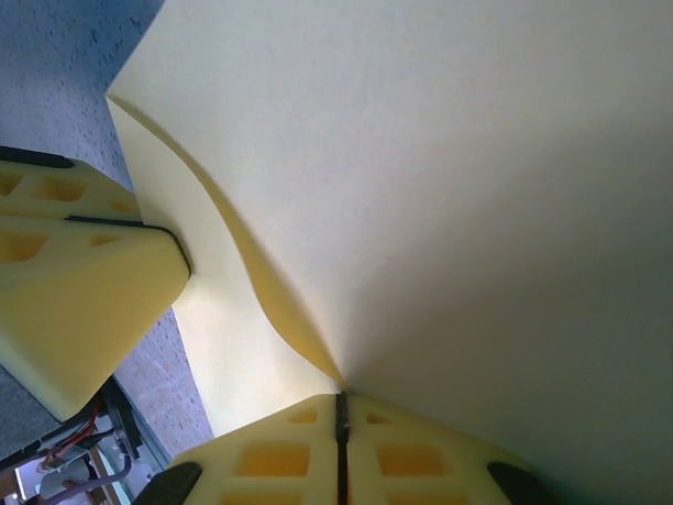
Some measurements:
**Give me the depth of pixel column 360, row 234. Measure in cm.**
6.8 centimeters

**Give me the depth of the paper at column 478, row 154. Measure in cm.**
5.1 centimeters

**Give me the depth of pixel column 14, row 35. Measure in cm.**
24.4 centimeters

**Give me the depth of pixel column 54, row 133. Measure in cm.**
24.8 centimeters

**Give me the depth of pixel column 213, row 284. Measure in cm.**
10.0 centimeters

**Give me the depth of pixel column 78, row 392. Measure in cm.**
8.5 centimeters

